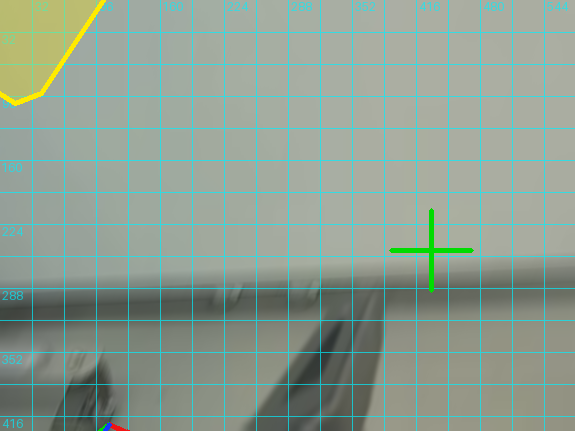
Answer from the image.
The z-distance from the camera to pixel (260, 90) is 651mm.
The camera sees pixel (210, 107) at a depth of 677mm.
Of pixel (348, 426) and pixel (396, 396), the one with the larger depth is pixel (396, 396).
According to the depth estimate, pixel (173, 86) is 675mm from the camera.
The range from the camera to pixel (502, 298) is 748mm.
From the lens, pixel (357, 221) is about 708mm away.
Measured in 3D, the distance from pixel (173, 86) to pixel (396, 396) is 371mm.
